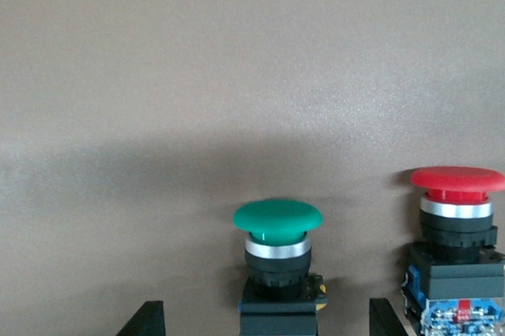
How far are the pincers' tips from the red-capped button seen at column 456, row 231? 91 mm
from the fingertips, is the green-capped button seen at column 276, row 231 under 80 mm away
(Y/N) Y
